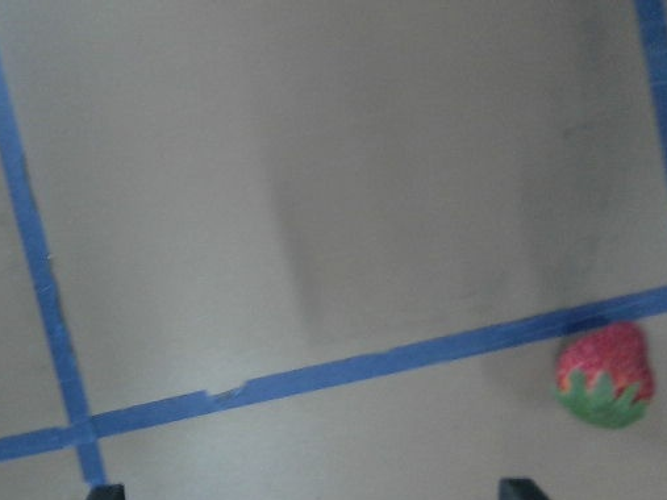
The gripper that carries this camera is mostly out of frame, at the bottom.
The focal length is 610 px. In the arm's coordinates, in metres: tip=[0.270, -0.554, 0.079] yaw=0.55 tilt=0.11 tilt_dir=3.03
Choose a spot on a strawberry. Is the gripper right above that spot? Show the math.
Strawberry: at (604, 375)
Going straight down, the gripper lands at: (313, 414)
Offset right in the image ≈ 0.098 m
Offset up in the image ≈ 0.021 m
Image right, in the arm's axes = (cos(yaw), sin(yaw)) = (cos(0.55), sin(0.55)) = (0.853, 0.523)
Image up, in the arm's axes = (-sin(yaw), cos(yaw)) = (-0.523, 0.853)
Move = offset right * image right + offset up * image up = 0.098 * (0.853, 0.523) + 0.021 * (-0.523, 0.853) = (0.073, 0.069) m
Target = tip + move = (0.270, -0.554) + (0.073, 0.069) = (0.343, -0.485) m
Distance to move = sqrt(0.073^2 + 0.069^2) = 0.100 m
Lined up (within 0.02 m)? 0.100 >= 0.02, so no
